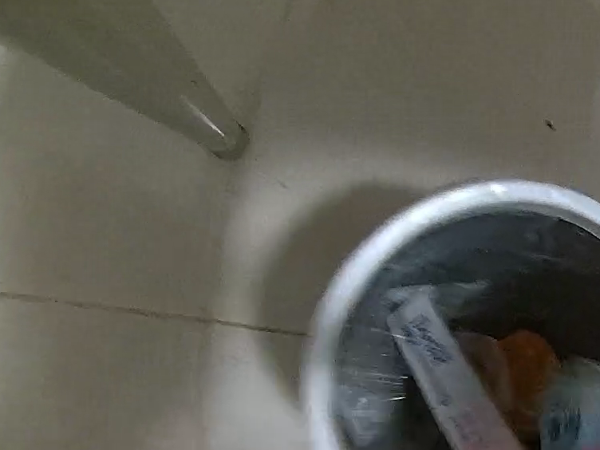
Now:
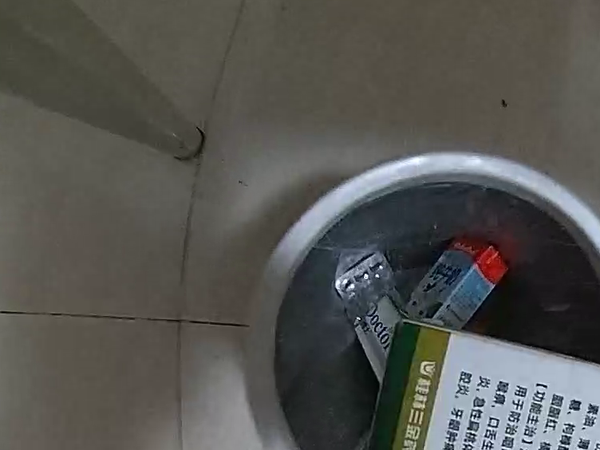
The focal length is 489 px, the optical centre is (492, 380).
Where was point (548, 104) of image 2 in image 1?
[591, 128]
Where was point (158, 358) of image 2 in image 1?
[185, 357]
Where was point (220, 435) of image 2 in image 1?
[245, 439]
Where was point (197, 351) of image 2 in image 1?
[224, 353]
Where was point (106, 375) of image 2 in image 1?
[129, 370]
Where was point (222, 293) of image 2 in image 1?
[256, 296]
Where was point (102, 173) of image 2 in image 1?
[136, 163]
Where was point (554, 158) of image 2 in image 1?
[594, 183]
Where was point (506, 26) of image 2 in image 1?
[554, 47]
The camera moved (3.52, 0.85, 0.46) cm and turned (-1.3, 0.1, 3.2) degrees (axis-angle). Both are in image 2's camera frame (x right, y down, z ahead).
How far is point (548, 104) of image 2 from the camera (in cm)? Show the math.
Same point in image 1: (591, 128)
Lens distortion: too large to triangulate
Depth ~ 53.4 cm
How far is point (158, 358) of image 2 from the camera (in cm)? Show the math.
Same point in image 1: (185, 357)
Lens distortion: too large to triangulate
Depth ~ 46.2 cm
